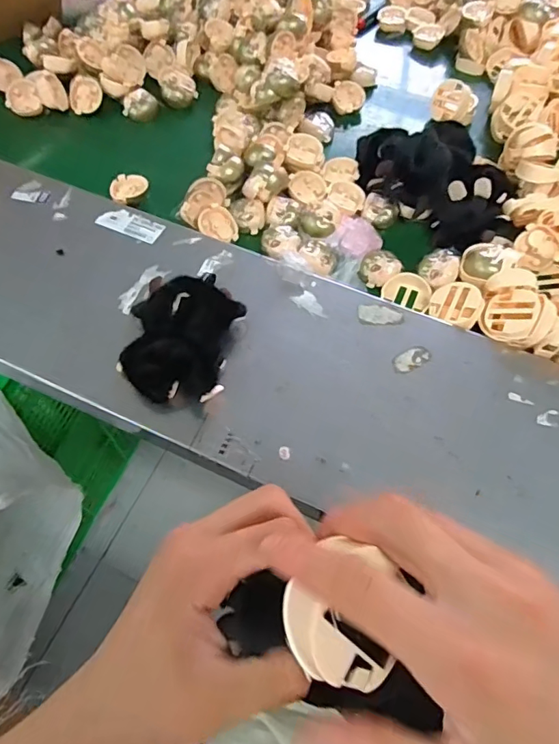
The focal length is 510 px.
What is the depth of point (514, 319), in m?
0.52
